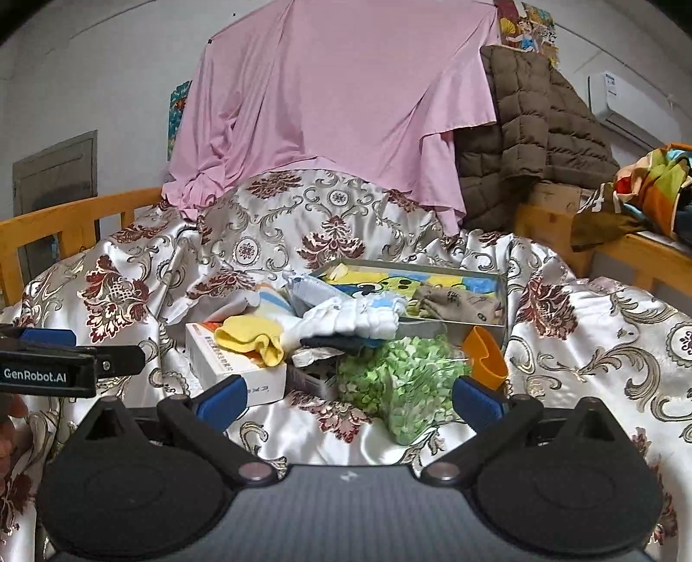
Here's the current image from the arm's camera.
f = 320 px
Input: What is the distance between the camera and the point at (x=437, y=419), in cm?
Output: The depth is 28.7 centimetres.
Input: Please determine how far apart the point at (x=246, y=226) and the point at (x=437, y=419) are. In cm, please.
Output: approx 62.0 centimetres
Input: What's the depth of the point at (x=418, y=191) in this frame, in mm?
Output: Approximately 936 millimetres.
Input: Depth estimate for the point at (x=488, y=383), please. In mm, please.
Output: Somewhere near 303 millimetres.
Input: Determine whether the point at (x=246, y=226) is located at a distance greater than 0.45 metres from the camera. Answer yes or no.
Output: Yes.
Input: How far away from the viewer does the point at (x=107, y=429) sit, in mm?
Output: 64 millimetres.
